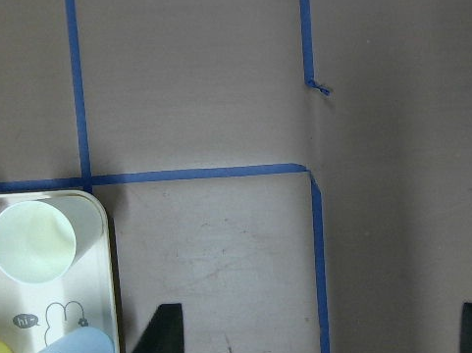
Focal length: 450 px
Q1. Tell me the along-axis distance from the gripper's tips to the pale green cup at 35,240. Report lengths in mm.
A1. 303

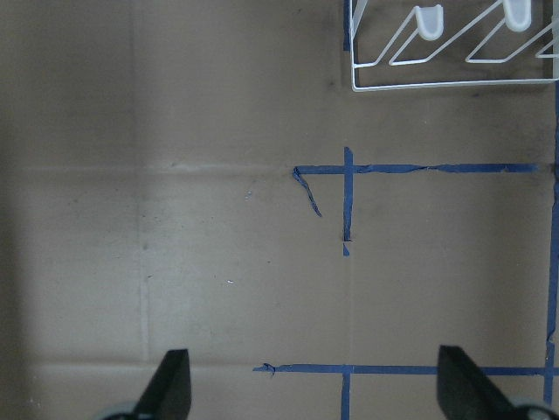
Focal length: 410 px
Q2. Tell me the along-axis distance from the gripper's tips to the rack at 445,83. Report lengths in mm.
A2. 320

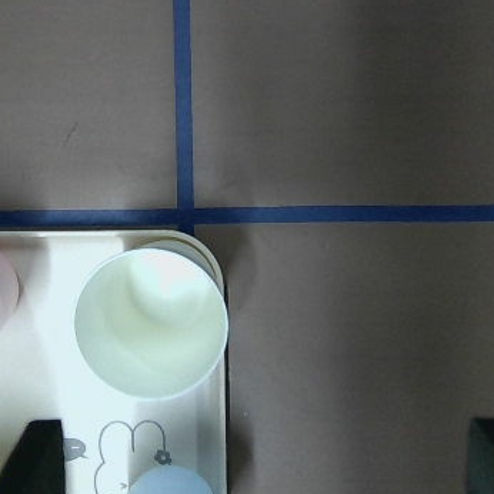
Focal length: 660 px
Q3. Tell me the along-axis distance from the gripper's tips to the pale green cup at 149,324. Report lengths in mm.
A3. 240

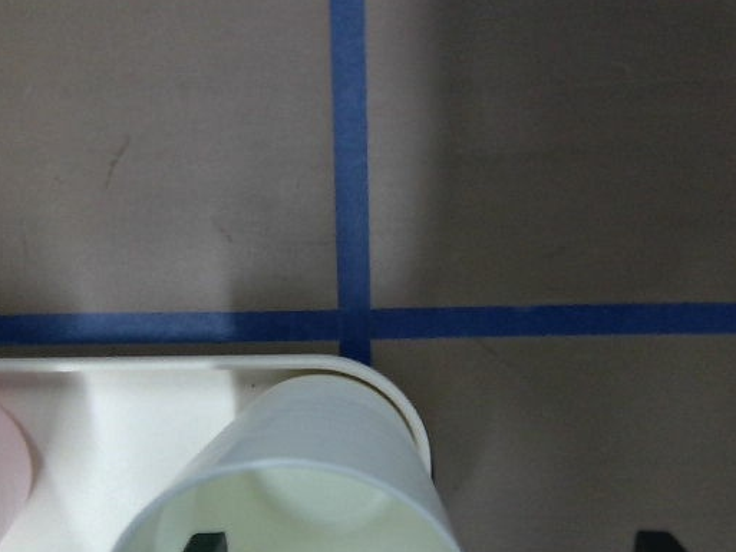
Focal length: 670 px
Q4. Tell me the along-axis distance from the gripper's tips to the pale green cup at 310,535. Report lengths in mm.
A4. 56

